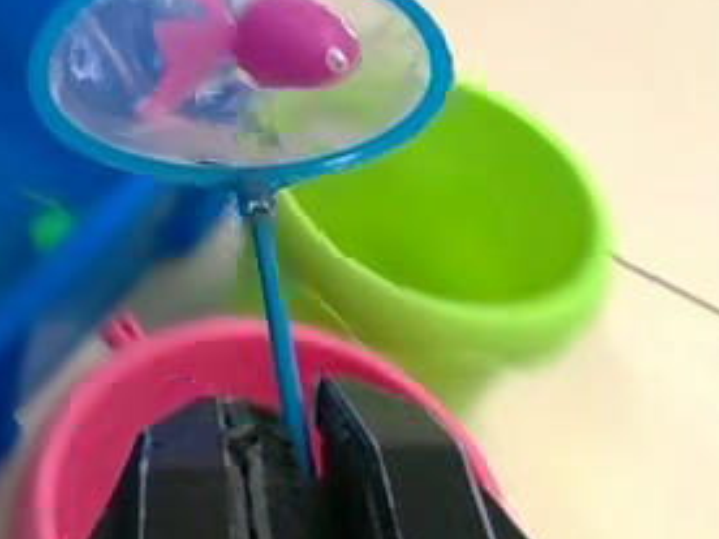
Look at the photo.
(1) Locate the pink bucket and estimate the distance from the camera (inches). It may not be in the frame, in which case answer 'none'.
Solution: [84, 438], 9 inches
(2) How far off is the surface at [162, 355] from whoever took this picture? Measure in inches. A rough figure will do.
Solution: Looks like 10 inches.
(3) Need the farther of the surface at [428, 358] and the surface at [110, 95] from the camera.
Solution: That would be the surface at [428, 358].
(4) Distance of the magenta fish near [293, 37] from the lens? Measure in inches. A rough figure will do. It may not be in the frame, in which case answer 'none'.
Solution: 8 inches or so.
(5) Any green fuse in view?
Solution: no
